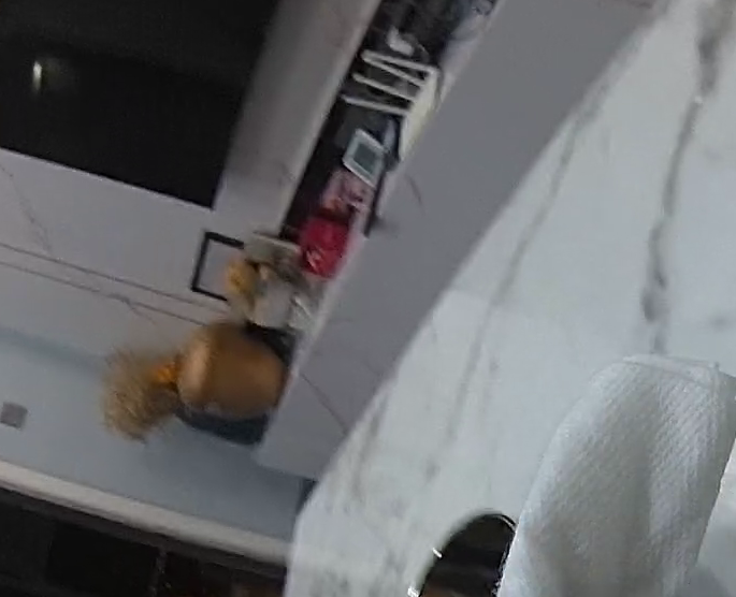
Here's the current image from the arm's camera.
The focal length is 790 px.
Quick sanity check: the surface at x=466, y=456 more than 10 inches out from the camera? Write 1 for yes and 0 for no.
1
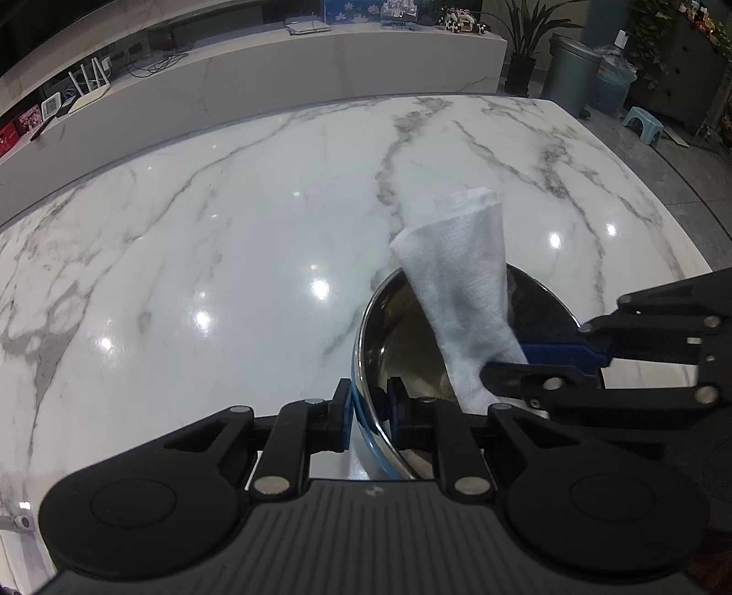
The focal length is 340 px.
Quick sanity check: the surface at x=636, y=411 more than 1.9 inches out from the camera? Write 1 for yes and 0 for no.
1
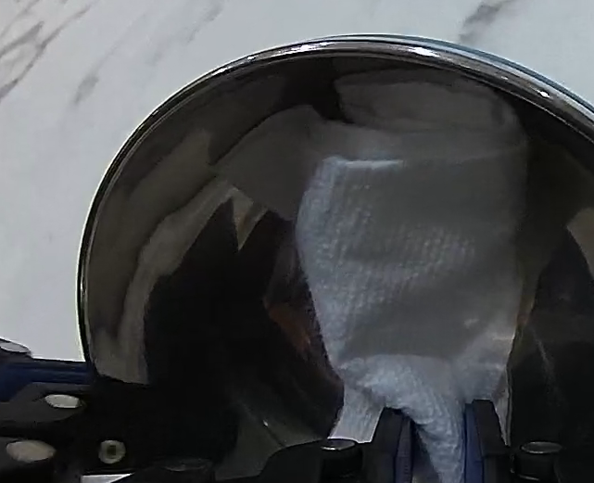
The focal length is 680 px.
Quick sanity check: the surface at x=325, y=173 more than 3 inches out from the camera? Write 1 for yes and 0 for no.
1
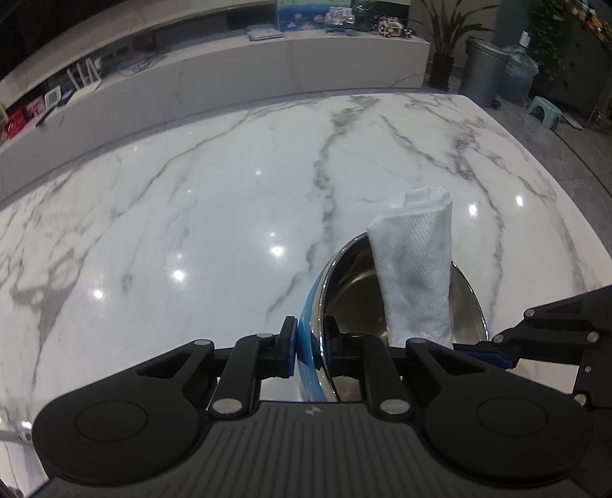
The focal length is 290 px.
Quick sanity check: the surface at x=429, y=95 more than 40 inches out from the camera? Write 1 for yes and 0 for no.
0
